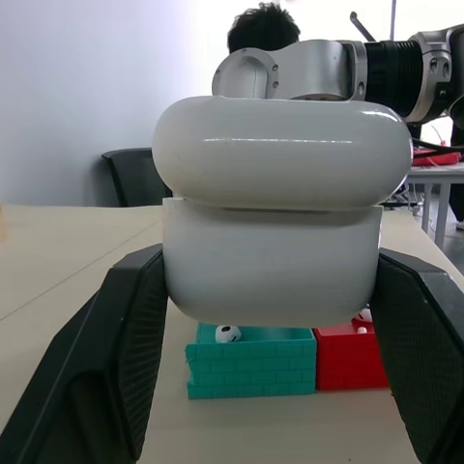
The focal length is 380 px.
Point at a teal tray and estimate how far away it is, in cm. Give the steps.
Location: (252, 363)
Opposite edges: (187, 361), (316, 361)
Apparent span = 316 − 187 = 129 px
Real span ≈ 7.3 cm
Depth = focal length × real span ÷ apparent span = 380 × 7.3 ÷ 129 = 21.5 cm
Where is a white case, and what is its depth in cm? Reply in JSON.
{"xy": [275, 203], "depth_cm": 7.9}
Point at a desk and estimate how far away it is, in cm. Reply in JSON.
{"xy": [41, 289], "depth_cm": 39.3}
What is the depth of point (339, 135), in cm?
7.4
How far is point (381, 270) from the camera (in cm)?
8.9
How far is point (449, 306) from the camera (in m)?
0.07
